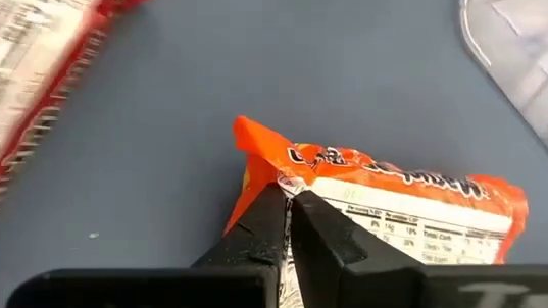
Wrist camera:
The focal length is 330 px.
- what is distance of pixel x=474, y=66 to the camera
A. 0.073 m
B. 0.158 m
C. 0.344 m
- B
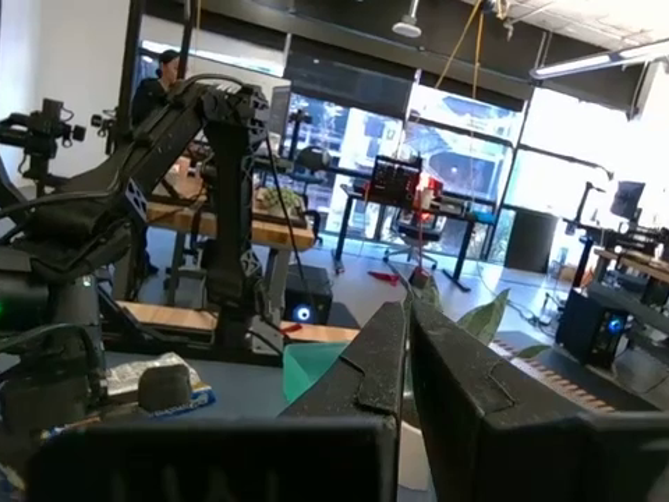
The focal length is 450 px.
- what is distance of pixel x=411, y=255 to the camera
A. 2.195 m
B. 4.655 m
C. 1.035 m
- B
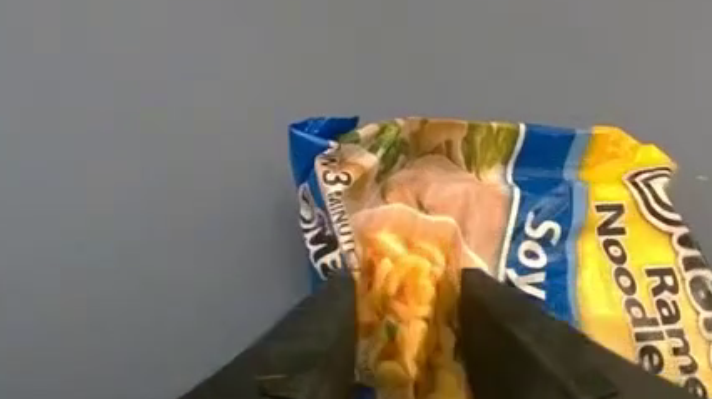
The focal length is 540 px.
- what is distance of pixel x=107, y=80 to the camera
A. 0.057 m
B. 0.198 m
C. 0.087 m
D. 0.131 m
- D
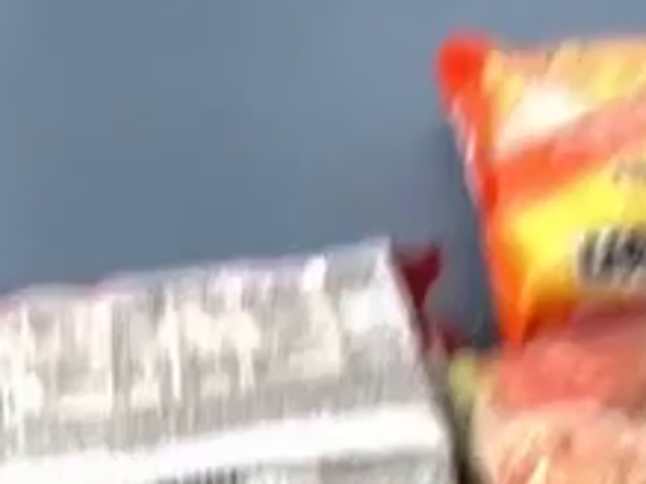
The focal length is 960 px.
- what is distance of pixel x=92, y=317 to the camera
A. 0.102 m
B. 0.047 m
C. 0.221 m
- C
